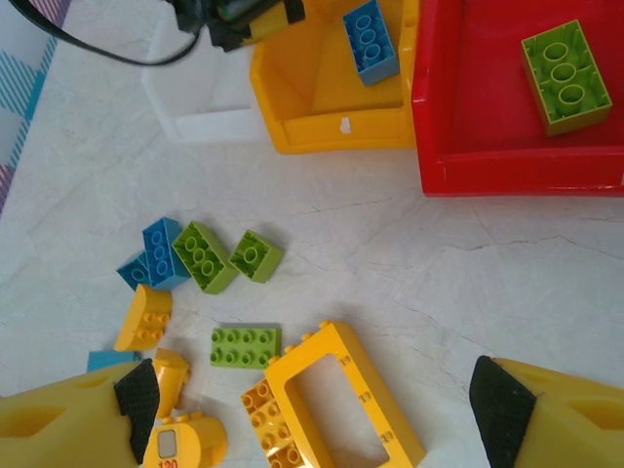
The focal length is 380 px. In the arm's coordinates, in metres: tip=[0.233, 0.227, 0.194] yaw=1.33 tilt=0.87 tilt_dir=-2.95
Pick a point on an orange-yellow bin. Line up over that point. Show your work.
Orange-yellow bin: at (317, 106)
Where the gripper would land: (438, 364)
Gap right in the image ≈ -0.078 m
Gap up in the image ≈ 0.216 m
Image right, in the arm's axes = (cos(yaw), sin(yaw)) = (cos(1.33), sin(1.33)) = (0.238, 0.971)
Image up, in the arm's axes = (-sin(yaw), cos(yaw)) = (-0.971, 0.238)
Move = gap right × image right + gap up × image up = -0.078 × (0.238, 0.971) + 0.216 × (-0.971, 0.238) = (-0.228, -0.024) m
Target = tip + move = (0.233, 0.227) + (-0.228, -0.024) = (0.005, 0.203) m
Length of the move = √((-0.228)² + (-0.024)²) = 0.229 m
Lined up before the move (within 0.02 m)? 0.229 ≥ 0.02, so no
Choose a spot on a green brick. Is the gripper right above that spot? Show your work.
Green brick: at (570, 95)
Where the gripper would land: (438, 364)
Gap right in the image ≈ 0.098 m
Gap up in the image ≈ 0.155 m
Image right, in the arm's axes = (cos(yaw), sin(yaw)) = (cos(1.33), sin(1.33)) = (0.238, 0.971)
Image up, in the arm's axes = (-sin(yaw), cos(yaw)) = (-0.971, 0.238)
Move = gap right × image right + gap up × image up = 0.098 × (0.238, 0.971) + 0.155 × (-0.971, 0.238) = (-0.127, 0.132) m
Target = tip + move = (0.233, 0.227) + (-0.127, 0.132) = (0.106, 0.359) m
Length of the move = √((-0.127)² + 0.132²) = 0.183 m
Lined up (within 0.02 m)? 0.183 ≥ 0.02, so no
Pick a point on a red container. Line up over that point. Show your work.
Red container: at (484, 143)
Where the gripper would land: (438, 364)
Gap right in the image ≈ 0.048 m
Gap up in the image ≈ 0.145 m
Image right, in the arm's axes = (cos(yaw), sin(yaw)) = (cos(1.33), sin(1.33)) = (0.238, 0.971)
Image up, in the arm's axes = (-sin(yaw), cos(yaw)) = (-0.971, 0.238)
Move = gap right × image right + gap up × image up = 0.048 × (0.238, 0.971) + 0.145 × (-0.971, 0.238) = (-0.129, 0.081) m
Target = tip + move = (0.233, 0.227) + (-0.129, 0.081) = (0.104, 0.308) m
Length of the move = √((-0.129)² + 0.081²) = 0.152 m
Lined up before the move (within 0.02 m)? 0.152 ≥ 0.02, so no
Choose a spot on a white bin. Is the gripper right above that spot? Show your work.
White bin: at (202, 97)
Where the gripper would land: (438, 364)
Gap right in the image ≈ -0.206 m
Gap up in the image ≈ 0.264 m
Image right, in the arm's axes = (cos(yaw), sin(yaw)) = (cos(1.33), sin(1.33)) = (0.238, 0.971)
Image up, in the arm's axes = (-sin(yaw), cos(yaw)) = (-0.971, 0.238)
Move = gap right × image right + gap up × image up = -0.206 × (0.238, 0.971) + 0.264 × (-0.971, 0.238) = (-0.305, -0.137) m
Target = tip + move = (0.233, 0.227) + (-0.305, -0.137) = (-0.072, 0.090) m
Length of the move = √((-0.305)² + (-0.137)²) = 0.334 m
Lined up (within 0.02 m)? 0.334 ≥ 0.02, so no
